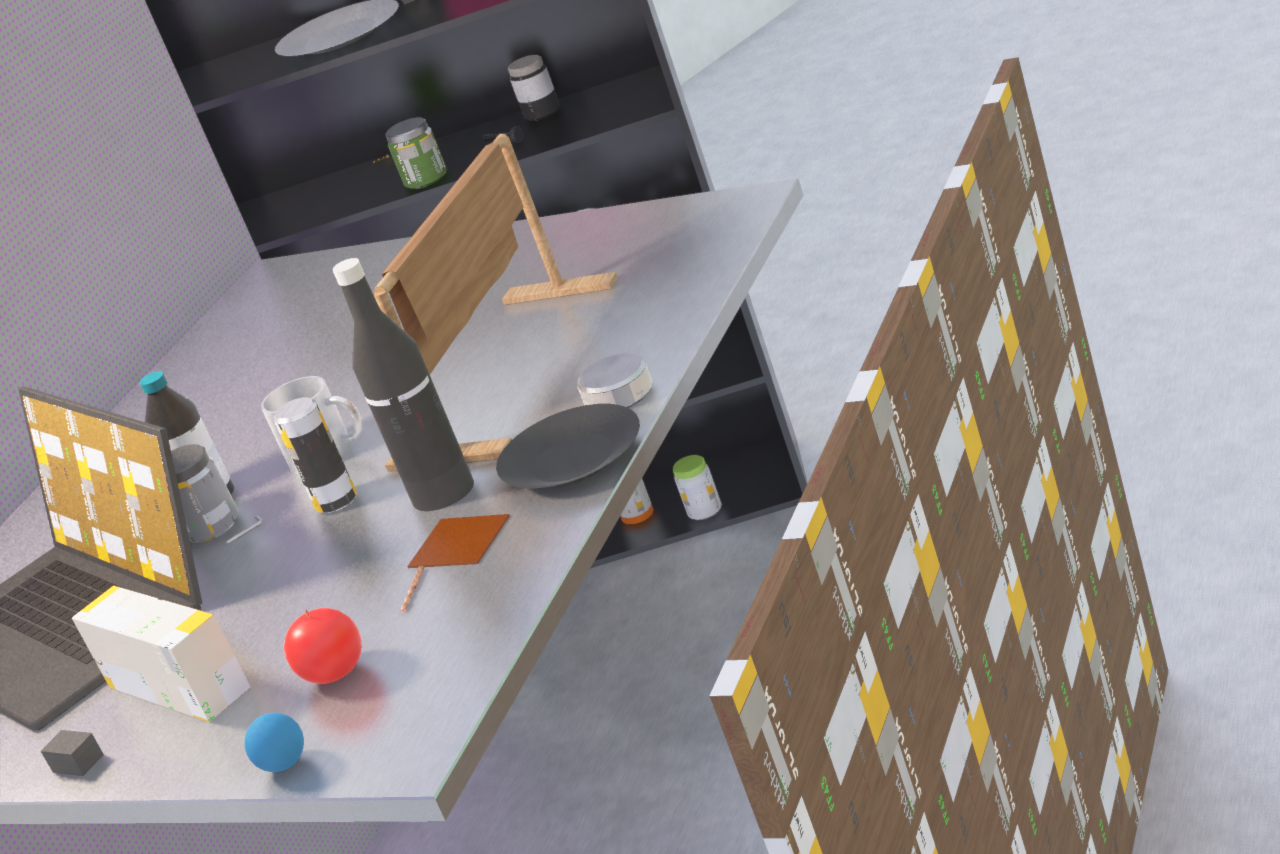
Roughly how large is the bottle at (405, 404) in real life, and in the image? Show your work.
Real size ~ 30.7 cm
Edge pixels: (344, 261), (448, 505)
Apparent size = sqrt((448 - 344)**2 + (505 - 261)**2) = 265 px
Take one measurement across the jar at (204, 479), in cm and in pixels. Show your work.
Real size ~ 11.3 cm
Edge pixels: (197, 444), (216, 537)
Apparent size = sqrt((216 - 197)**2 + (537 - 444)**2) = 95 px
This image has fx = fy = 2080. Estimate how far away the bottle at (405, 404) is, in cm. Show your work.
Distance from the camera = focal length * real size / apparent size = 2080 * 30.7 / 265 = 241.0 cm
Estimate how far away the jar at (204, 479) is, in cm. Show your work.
Distance from the camera = focal length * real size / apparent size = 2080 * 11.3 / 95 = 247.4 cm
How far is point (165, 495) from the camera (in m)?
2.299
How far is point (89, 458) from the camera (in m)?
2.416
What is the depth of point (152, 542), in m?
2.360
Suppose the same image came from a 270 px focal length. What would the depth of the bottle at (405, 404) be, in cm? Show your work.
Distance from the camera = focal length * real size / apparent size = 270 * 30.7 / 265 = 31.3 cm
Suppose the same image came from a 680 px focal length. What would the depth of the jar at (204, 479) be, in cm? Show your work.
Distance from the camera = focal length * real size / apparent size = 680 * 11.3 / 95 = 80.9 cm
